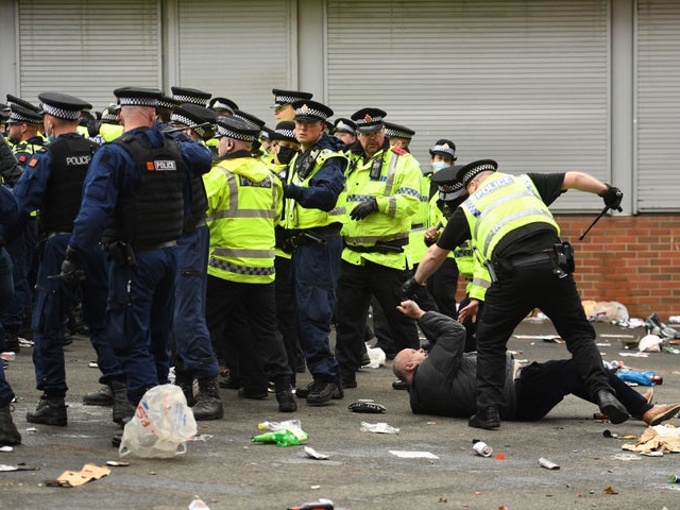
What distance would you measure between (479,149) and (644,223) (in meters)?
2.25

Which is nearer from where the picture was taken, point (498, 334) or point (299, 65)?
point (498, 334)

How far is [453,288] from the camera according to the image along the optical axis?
69.1ft

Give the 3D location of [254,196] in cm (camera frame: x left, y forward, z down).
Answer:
(59, 1485, -40)

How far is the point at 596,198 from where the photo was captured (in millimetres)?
26990

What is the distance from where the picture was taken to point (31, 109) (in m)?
20.2

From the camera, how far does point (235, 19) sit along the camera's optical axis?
1078 inches

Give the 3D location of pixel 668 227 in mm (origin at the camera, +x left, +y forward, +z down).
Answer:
(-4076, 26921, -336)

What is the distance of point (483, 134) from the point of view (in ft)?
89.2

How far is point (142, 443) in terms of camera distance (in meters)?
12.0

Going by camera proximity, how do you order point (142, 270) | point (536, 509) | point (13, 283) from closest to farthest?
point (536, 509), point (142, 270), point (13, 283)

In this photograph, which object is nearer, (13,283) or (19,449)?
(19,449)

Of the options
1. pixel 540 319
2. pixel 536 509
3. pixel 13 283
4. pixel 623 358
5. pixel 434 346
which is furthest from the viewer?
pixel 540 319

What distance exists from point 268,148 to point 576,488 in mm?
8305

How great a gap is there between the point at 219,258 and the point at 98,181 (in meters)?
2.65

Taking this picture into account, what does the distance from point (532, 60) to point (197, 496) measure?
1725cm

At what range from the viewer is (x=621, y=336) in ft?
80.6

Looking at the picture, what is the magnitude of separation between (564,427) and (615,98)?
521 inches

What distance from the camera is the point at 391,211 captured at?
17122mm

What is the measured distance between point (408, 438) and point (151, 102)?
266 centimetres

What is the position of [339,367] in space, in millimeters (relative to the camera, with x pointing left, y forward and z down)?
(4, 16291, 842)

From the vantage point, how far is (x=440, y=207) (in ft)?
64.7

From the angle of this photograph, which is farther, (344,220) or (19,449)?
(344,220)
